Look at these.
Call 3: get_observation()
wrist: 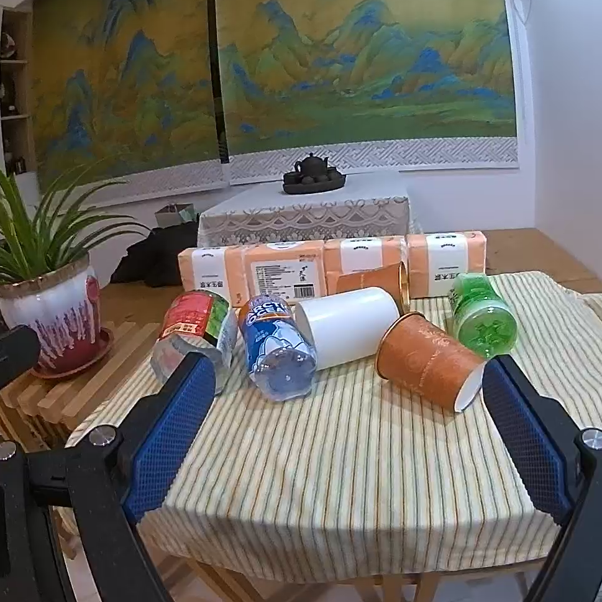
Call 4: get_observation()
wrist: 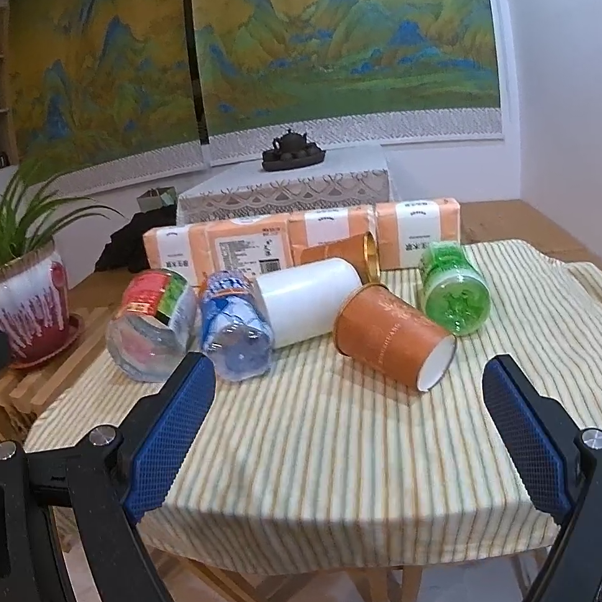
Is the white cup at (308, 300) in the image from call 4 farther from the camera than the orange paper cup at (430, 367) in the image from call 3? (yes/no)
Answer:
Yes
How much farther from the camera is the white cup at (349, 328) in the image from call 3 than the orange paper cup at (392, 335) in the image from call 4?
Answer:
0.086 meters
